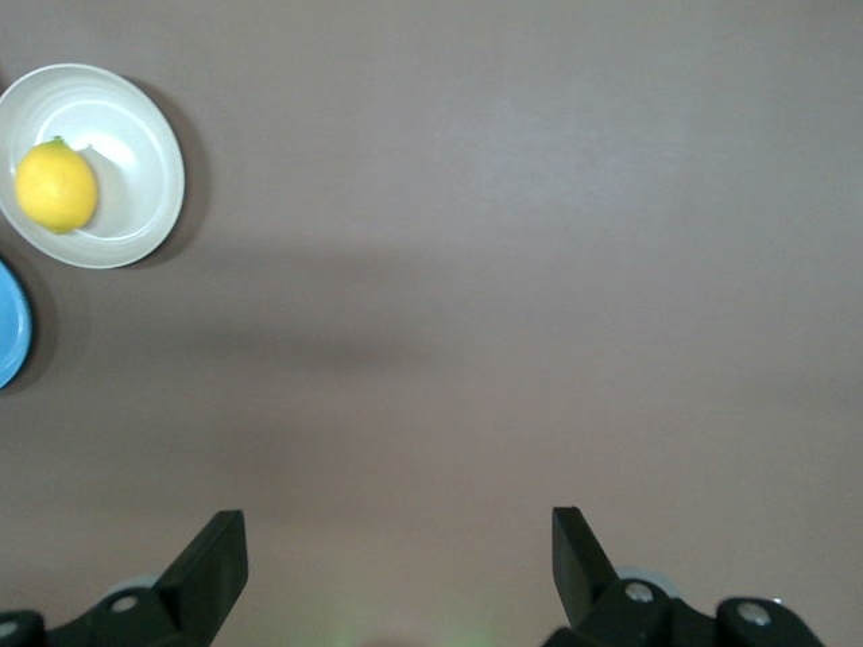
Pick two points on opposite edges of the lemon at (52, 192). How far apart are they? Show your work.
Actual span ≈ 7.6 cm
Edge pixels: (28, 217), (85, 160)
Span in the image = sqrt((85 - 28)^2 + (217 - 160)^2) = 81 px
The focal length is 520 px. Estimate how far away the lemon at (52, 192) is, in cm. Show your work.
Depth = focal length * actual span / span in the image = 520 * 7.6 / 81 = 48.8 cm
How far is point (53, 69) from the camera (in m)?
0.50
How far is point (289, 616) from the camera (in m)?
0.66
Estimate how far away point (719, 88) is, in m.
0.51
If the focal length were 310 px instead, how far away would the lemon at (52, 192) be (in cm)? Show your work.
Depth = focal length * actual span / span in the image = 310 * 7.6 / 81 = 29.1 cm
